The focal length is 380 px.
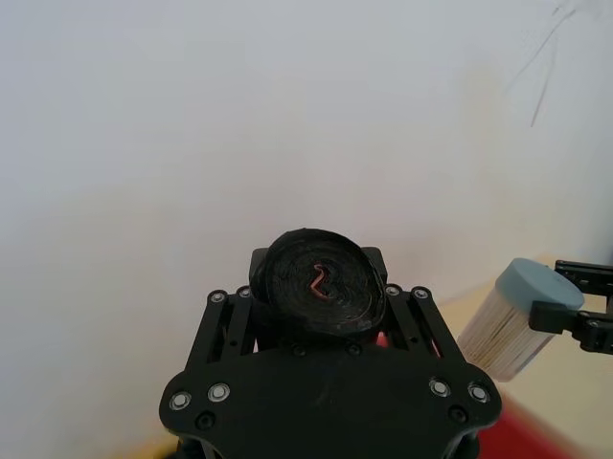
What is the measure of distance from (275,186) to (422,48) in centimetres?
21.0

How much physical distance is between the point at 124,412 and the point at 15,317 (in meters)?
0.120

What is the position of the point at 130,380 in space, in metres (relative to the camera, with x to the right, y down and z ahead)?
(-0.142, 0.122, 0.305)

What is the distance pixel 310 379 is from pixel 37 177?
0.216 m

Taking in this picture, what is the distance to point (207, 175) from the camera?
28.6 centimetres

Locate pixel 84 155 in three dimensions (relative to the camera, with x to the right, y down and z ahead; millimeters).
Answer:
(-140, -48, 238)

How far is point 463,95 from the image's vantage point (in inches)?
16.69

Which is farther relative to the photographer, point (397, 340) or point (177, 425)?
point (397, 340)

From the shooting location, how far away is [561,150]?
0.567 metres

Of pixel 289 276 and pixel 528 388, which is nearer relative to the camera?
pixel 289 276

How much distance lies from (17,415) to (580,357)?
2.286 feet

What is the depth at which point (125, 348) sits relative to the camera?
0.294 meters

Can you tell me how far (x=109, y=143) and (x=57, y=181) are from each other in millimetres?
39

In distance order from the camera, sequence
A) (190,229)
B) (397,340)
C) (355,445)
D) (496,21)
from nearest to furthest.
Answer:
(355,445), (397,340), (190,229), (496,21)

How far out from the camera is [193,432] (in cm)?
10.2

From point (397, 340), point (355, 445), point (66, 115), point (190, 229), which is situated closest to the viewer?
point (355, 445)

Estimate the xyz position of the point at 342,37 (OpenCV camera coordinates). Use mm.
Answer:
(32, -170, 329)

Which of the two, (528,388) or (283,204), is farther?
(528,388)

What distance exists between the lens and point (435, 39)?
37.8cm

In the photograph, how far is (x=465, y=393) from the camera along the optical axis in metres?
0.111

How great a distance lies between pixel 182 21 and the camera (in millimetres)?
256

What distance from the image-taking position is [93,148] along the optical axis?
0.239 m

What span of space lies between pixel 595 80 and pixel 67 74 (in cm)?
66.8
